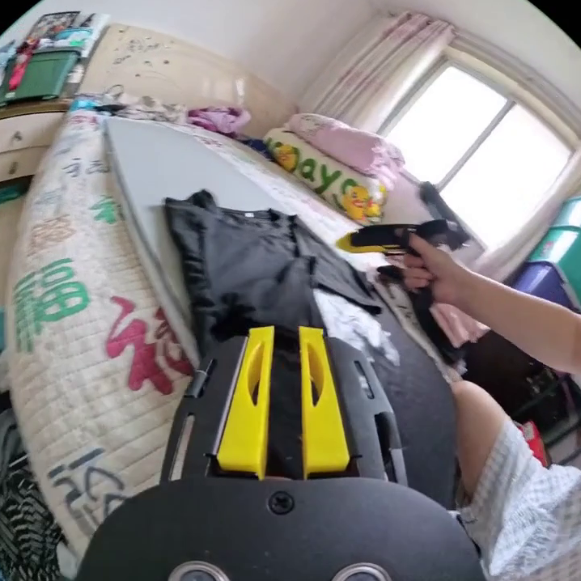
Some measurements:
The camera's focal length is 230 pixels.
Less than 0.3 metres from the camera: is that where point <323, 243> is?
no
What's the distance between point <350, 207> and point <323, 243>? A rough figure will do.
about 0.88 metres
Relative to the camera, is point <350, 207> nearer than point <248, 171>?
no
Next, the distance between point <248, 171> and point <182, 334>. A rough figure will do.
about 0.84 metres
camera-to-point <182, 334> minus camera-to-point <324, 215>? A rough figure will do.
about -0.74 metres
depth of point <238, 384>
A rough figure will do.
about 0.08 metres
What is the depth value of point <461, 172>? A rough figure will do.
about 1.47 metres
